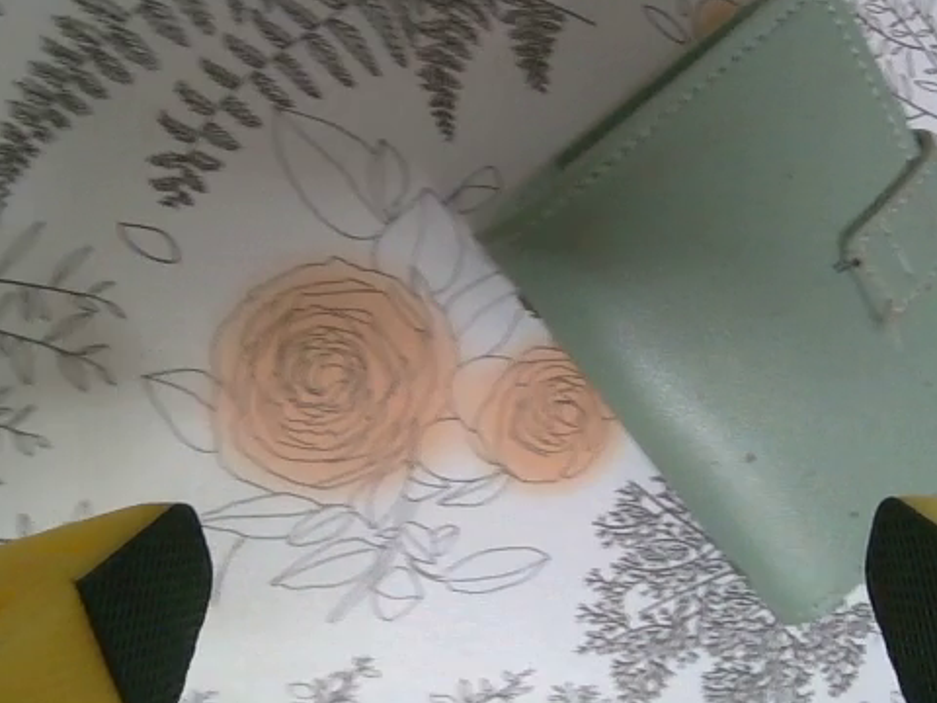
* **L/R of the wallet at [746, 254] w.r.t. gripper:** right
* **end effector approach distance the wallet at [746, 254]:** 4.9 centimeters
